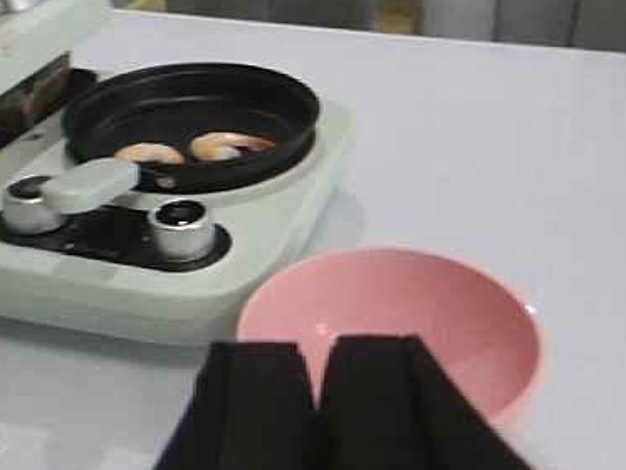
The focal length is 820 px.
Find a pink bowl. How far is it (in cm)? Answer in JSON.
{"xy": [359, 291], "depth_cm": 40.5}
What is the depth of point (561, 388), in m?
0.415
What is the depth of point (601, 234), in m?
0.543
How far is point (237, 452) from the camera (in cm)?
8.7
